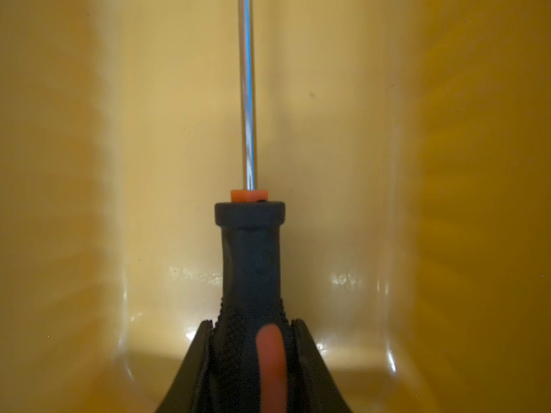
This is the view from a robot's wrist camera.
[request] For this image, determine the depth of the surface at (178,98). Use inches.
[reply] Around 4.1 in.
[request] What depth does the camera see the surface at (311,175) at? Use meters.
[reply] The camera is 0.109 m from the surface at (311,175).
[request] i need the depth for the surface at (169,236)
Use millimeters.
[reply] Roughly 109 mm.
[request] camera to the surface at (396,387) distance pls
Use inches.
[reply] About 4.3 in.
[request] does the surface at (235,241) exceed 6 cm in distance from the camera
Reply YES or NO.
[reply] YES
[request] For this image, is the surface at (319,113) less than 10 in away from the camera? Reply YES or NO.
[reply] YES
